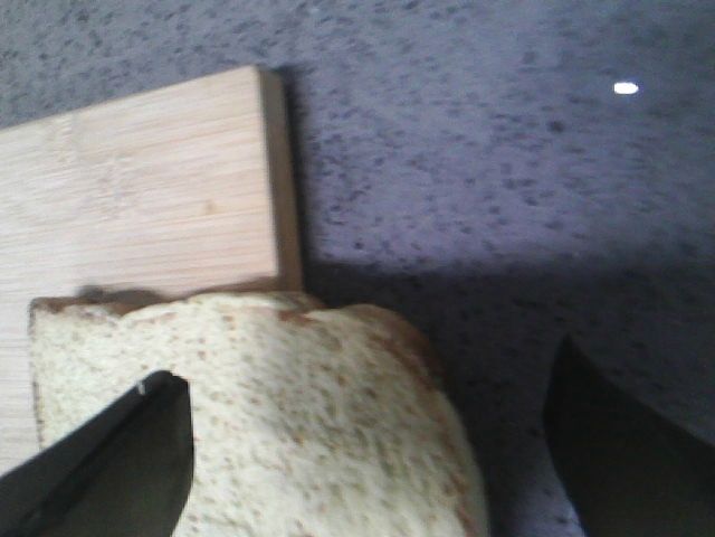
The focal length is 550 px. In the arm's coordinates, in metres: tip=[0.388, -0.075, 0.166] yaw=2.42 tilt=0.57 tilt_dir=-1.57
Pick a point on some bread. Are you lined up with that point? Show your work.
Bread: at (329, 431)
Spot straight below the gripper: (405, 386)
Gap right in the image ≈ -0.022 m
Gap up in the image ≈ -0.013 m
Image right, in the arm's axes = (cos(yaw), sin(yaw)) = (cos(2.42), sin(2.42)) = (-0.751, 0.661)
Image up, in the arm's axes = (-sin(yaw), cos(yaw)) = (-0.661, -0.751)
Move = gap right · image right + gap up · image up = -0.022 · (-0.751, 0.661) + (-0.013) · (-0.661, -0.751) = (0.025, -0.005) m
Goal = tip + move = (0.388, -0.075) + (0.025, -0.005) = (0.413, -0.080) m
Length of the move = √(0.025² + (-0.005)²) = 0.025 m
Lined up (within 0.02 m)? 0.025 ≥ 0.02, so no
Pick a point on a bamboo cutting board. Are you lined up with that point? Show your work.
Bamboo cutting board: at (158, 190)
Spot straight below the gripper: (405, 386)
Gap right in the image ≈ -0.092 m
Gap up in the image ≈ 0.060 m
Image right, in the arm's axes = (cos(yaw), sin(yaw)) = (cos(2.42), sin(2.42)) = (-0.751, 0.661)
Image up, in the arm's axes = (-sin(yaw), cos(yaw)) = (-0.661, -0.751)
Move = gap right · image right + gap up · image up = -0.092 · (-0.751, 0.661) + 0.060 · (-0.661, -0.751) = (0.029, -0.106) m
Goal = tip + move = (0.388, -0.075) + (0.029, -0.106) = (0.417, -0.181) m
Length of the move = √(0.029² + (-0.106)²) = 0.110 m
Lined up (within 0.02 m)? 0.110 ≥ 0.02, so no
